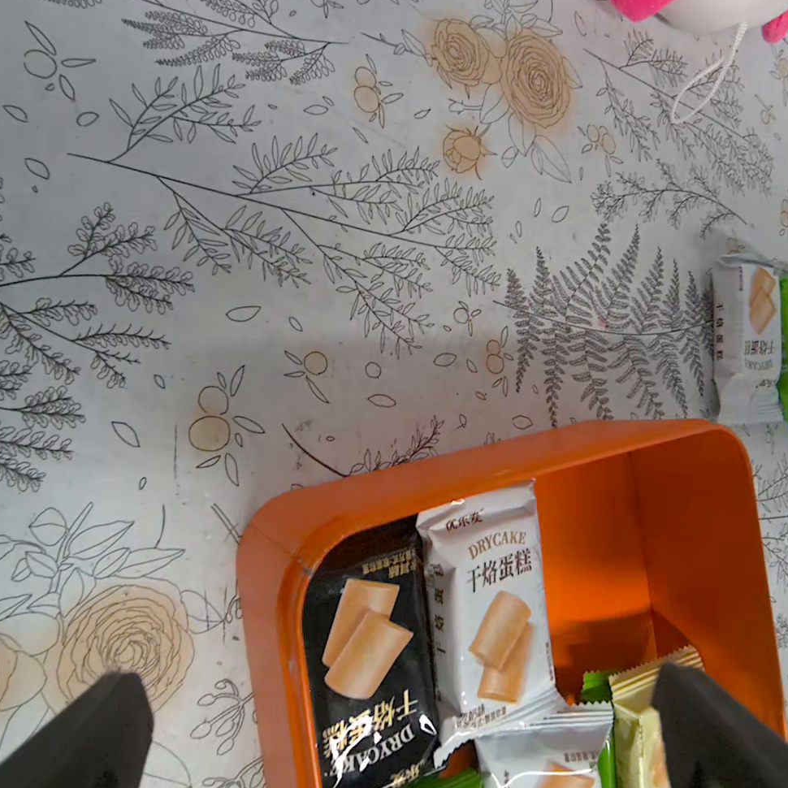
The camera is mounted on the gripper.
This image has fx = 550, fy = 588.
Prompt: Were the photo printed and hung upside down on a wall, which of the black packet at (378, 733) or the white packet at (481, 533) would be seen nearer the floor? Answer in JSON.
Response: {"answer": "the white packet"}

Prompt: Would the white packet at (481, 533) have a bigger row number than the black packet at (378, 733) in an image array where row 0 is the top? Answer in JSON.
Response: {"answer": "no"}

